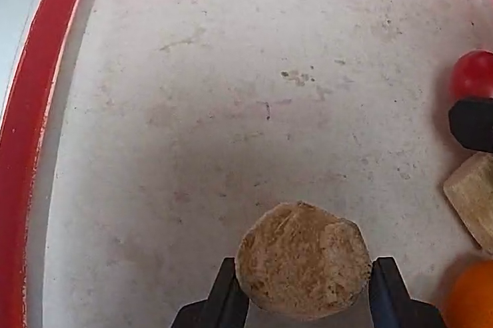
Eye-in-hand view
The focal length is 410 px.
[request] Suppose the robot picks up the round tan chunk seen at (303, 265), then the red tomato seen at (481, 73). Which way does its hand move between the picks, right or left?
A. right
B. left
[reply] A
[request] Suppose a bug flipped the camera feed horizontally. Would the red tomato seen at (481, 73) then show up to the right or left of the round tan chunk?
A. left
B. right
[reply] A
